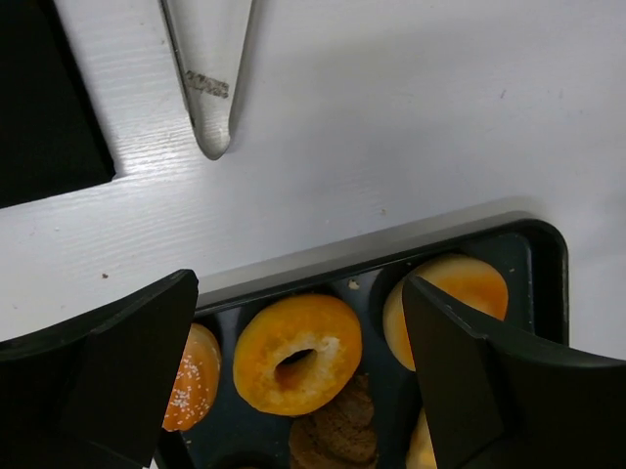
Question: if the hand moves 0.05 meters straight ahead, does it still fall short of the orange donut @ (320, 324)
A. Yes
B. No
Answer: B

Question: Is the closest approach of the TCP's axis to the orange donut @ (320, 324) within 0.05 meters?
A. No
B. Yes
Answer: A

